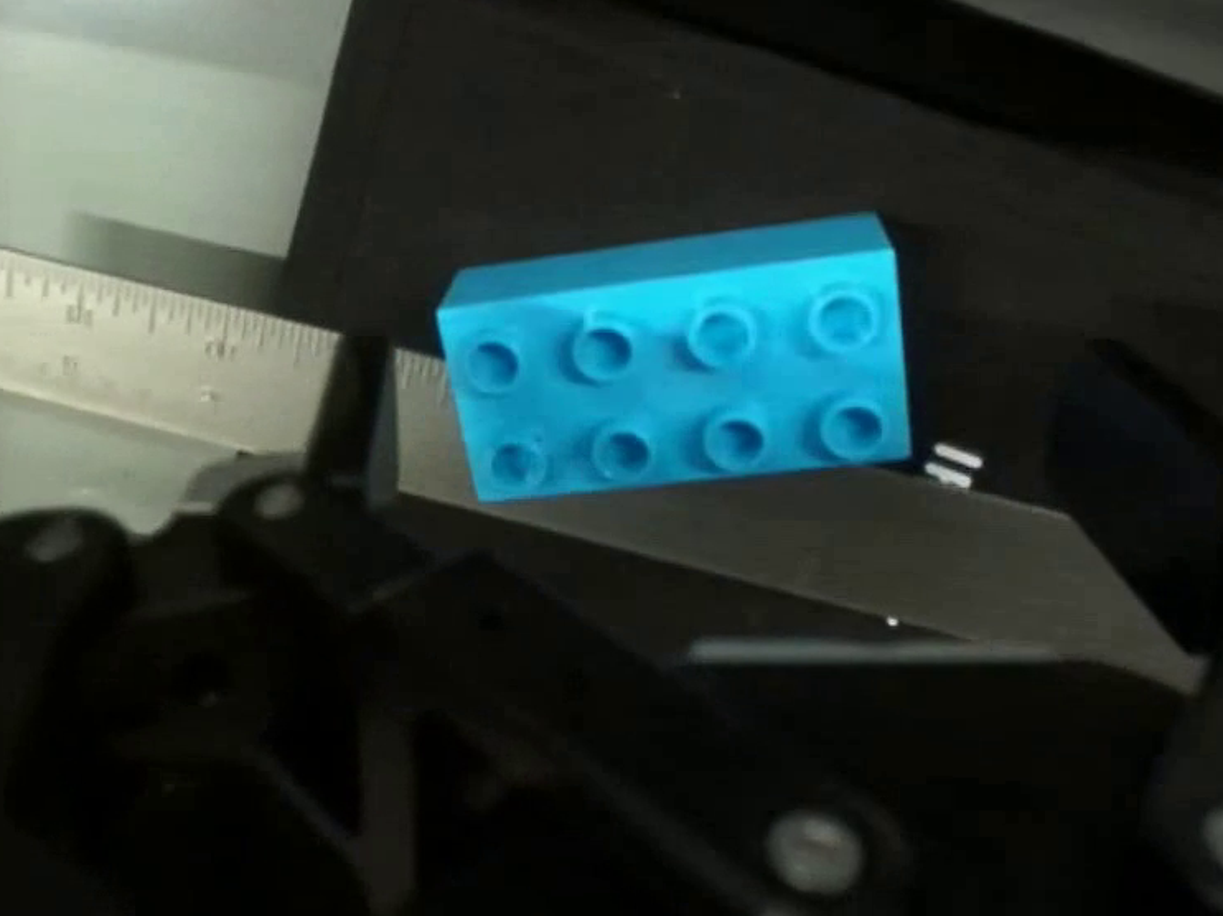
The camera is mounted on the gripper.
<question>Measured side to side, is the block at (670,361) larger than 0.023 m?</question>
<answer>yes</answer>
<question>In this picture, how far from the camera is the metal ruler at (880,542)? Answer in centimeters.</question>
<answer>I'd estimate 24.6 cm.</answer>
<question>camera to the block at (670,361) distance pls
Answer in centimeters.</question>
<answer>Roughly 21.0 cm from the viewpoint.</answer>
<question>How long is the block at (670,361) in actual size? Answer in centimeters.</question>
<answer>around 7.8 cm</answer>
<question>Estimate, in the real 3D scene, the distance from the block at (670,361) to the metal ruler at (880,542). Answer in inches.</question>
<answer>Around 2.8 in, point to point.</answer>
